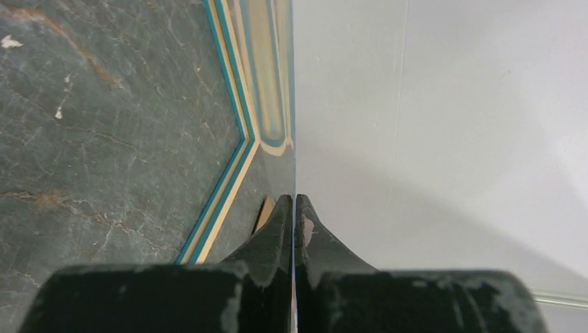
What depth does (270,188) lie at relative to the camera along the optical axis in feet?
2.168

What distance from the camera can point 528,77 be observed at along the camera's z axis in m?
0.502

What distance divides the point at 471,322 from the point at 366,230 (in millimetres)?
894

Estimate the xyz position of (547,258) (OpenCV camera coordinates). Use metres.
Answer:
(0.616, 0.223, 0.807)

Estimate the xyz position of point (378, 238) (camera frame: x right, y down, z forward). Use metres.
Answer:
(0.228, 0.195, 0.911)

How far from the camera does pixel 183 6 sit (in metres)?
0.351

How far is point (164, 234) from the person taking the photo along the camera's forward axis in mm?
341

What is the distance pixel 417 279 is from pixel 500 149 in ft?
2.242

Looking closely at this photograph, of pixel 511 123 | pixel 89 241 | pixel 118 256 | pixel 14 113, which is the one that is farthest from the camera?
pixel 511 123

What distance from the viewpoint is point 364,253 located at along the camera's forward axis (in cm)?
98.3

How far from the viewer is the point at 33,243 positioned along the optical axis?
211 mm

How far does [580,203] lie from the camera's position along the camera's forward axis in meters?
0.663

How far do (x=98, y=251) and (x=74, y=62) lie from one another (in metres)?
0.140

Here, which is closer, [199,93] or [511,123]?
[199,93]

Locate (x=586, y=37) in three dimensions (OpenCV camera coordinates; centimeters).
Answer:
(39.6, -17.4, 44.5)

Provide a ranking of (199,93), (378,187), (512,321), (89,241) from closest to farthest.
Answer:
(512,321) → (89,241) → (199,93) → (378,187)

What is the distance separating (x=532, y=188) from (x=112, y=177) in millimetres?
731

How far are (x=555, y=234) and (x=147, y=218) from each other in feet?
2.779

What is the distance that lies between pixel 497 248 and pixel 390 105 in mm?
511

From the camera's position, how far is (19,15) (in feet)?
0.643

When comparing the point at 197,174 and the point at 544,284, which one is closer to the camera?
the point at 197,174

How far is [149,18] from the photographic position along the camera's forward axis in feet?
0.993
